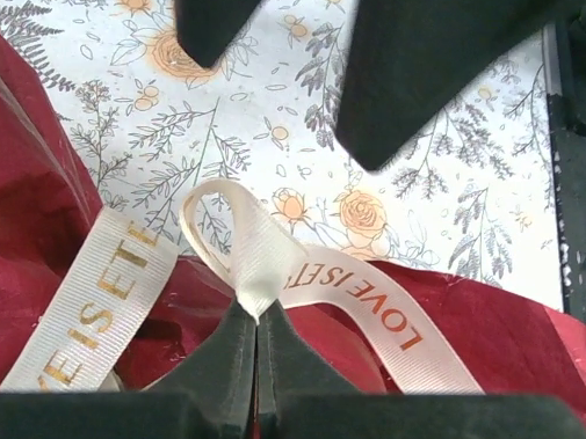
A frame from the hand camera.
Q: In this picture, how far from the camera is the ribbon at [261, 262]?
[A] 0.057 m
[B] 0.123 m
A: [B] 0.123 m
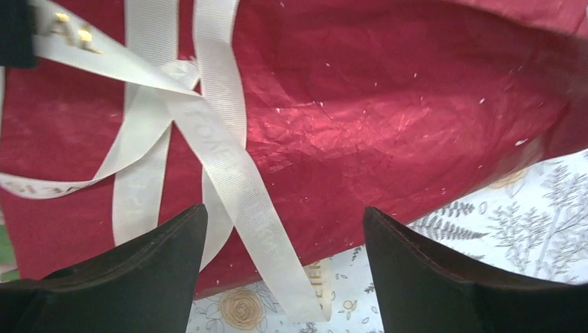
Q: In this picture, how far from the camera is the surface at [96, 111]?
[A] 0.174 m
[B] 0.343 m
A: [A] 0.174 m
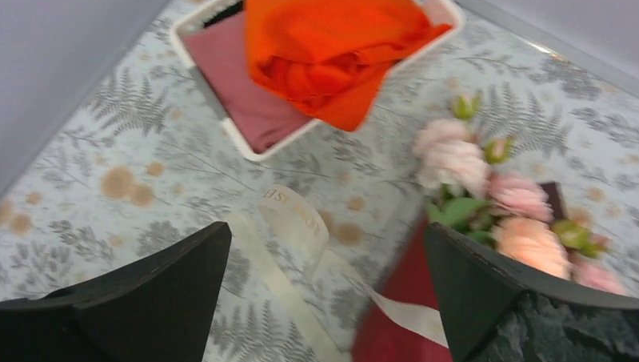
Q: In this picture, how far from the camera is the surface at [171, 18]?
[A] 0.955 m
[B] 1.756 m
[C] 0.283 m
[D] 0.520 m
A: [D] 0.520 m
